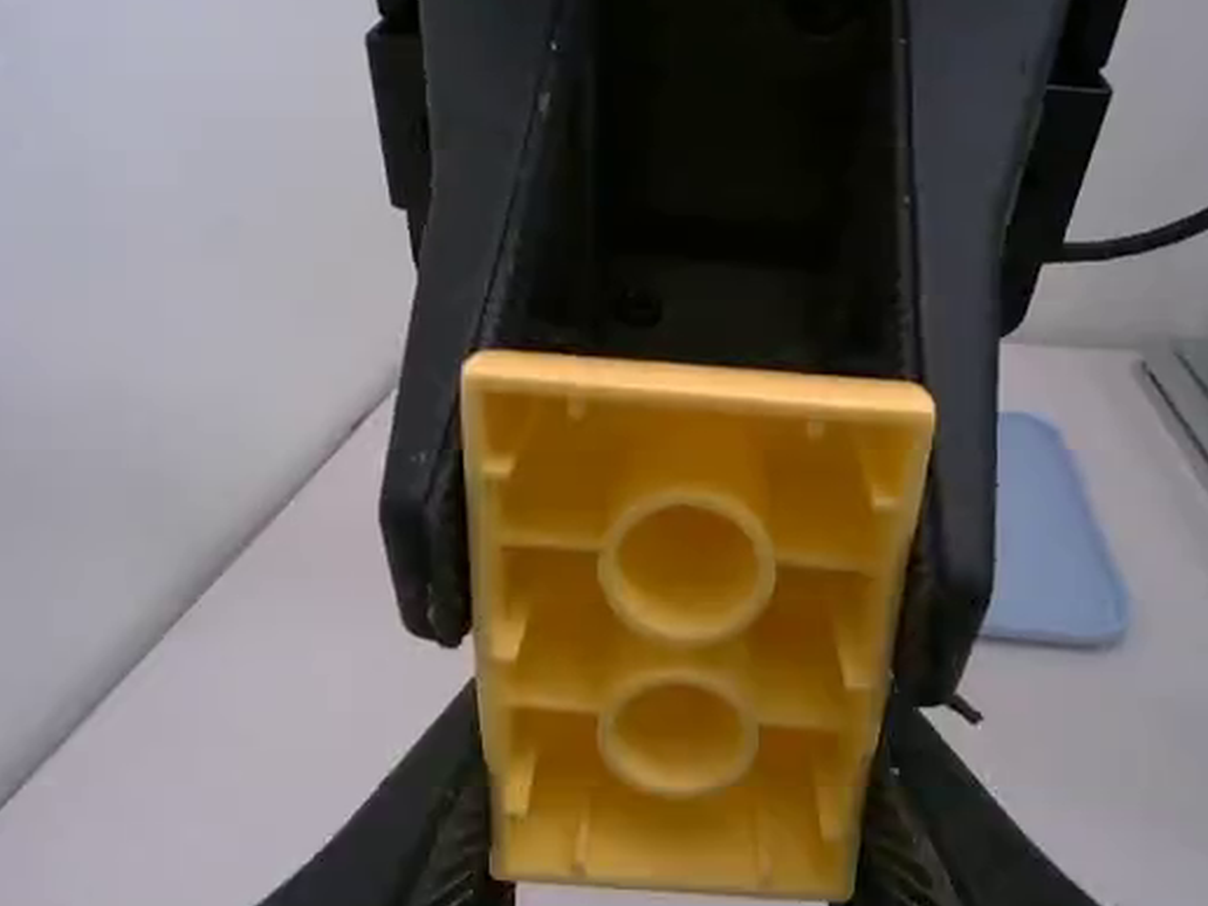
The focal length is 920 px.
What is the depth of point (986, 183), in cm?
8.0
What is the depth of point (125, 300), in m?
0.518
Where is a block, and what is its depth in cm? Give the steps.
Position in the image: (687, 633)
Opposite edges: (473, 614), (891, 644)
Size in the image = √((891 − 473)² + (644 − 614)²) = 419 px
Real size ≈ 3.3 cm
Distance from the camera = focal length × real size ÷ size in the image = 920 × 3.3 ÷ 419 = 7.2 cm
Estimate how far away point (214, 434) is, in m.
0.607
